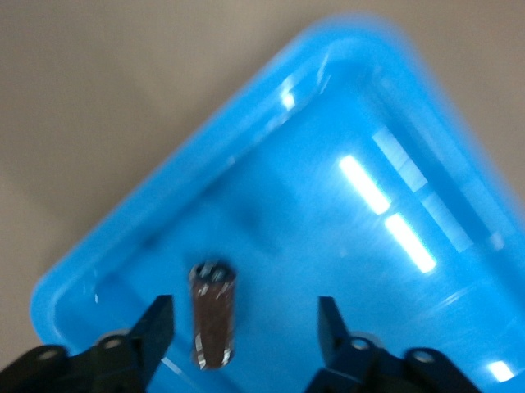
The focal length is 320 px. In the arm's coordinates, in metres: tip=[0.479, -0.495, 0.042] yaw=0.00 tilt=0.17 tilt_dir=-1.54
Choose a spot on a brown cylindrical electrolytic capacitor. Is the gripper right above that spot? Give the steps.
Brown cylindrical electrolytic capacitor: at (213, 315)
Going straight down, the gripper lands at: (248, 279)
Gap right in the picture ≈ -0.019 m
Gap up in the picture ≈ -0.010 m
Picture right, in the arm's axes = (cos(yaw), sin(yaw)) = (cos(0.00), sin(0.00)) = (1.000, 0.000)
Picture up, in the arm's axes = (-sin(yaw), cos(yaw)) = (0.000, 1.000)
Move = gap right × picture right + gap up × picture up = -0.019 × (1.000, 0.000) + (-0.010) × (0.000, 1.000) = (-0.019, -0.010) m
Target = tip + move = (0.479, -0.495) + (-0.019, -0.010) = (0.460, -0.505) m
Distance to move = √((-0.019)² + (-0.010)²) = 0.021 m
Lined up (within 0.02 m)? 0.021 ≥ 0.02, so no
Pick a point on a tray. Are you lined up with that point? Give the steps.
Tray: at (328, 221)
Going straight down, the gripper lands at: (248, 279)
Gap right in the picture ≈ 0.051 m
Gap up in the picture ≈ 0.039 m
Picture right, in the arm's axes = (cos(yaw), sin(yaw)) = (cos(0.00), sin(0.00)) = (1.000, 0.000)
Picture up, in the arm's axes = (-sin(yaw), cos(yaw)) = (0.000, 1.000)
Move = gap right × picture right + gap up × picture up = 0.051 × (1.000, 0.000) + 0.039 × (0.000, 1.000) = (0.051, 0.039) m
Target = tip + move = (0.479, -0.495) + (0.051, 0.039) = (0.530, -0.456) m
Distance to move = √(0.051² + 0.039²) = 0.064 m
Lined up (within 0.02 m)? 0.064 ≥ 0.02, so no
